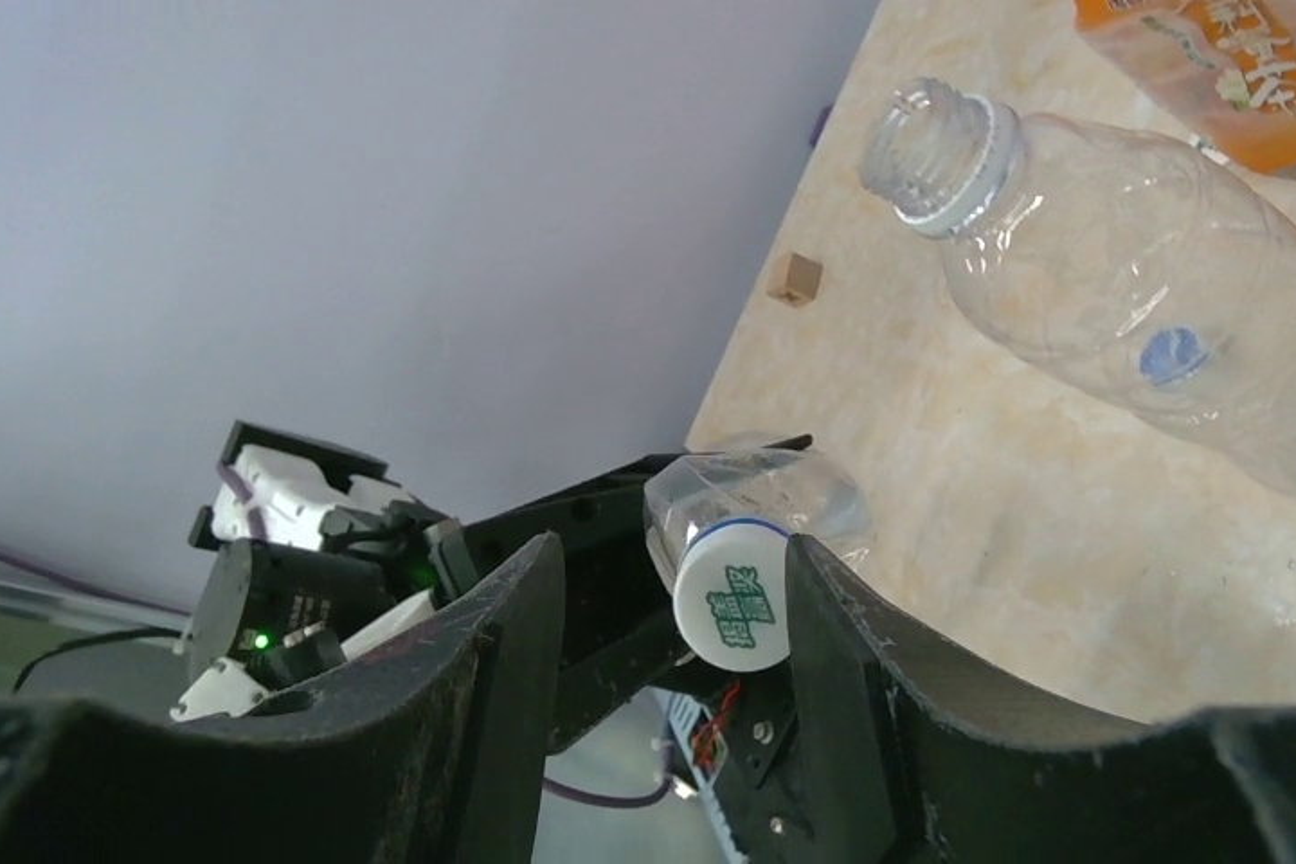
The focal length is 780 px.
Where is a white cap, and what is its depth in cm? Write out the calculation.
Pixel: (731, 576)
Endpoints: (729, 519), (732, 670)
Span in pixels = sqrt((732 - 729)**2 + (670 - 519)**2) = 151 px
True span ~ 3.2 cm
Depth = focal length * true span / span in pixels = 780 * 3.2 / 151 = 16.5 cm
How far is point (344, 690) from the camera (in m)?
0.076
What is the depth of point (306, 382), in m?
0.701
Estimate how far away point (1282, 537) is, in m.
0.267
